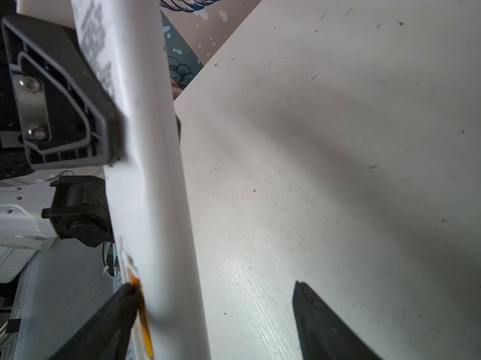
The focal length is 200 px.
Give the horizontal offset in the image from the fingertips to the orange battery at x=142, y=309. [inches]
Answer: For the orange battery at x=142, y=309: 1.2 in left.
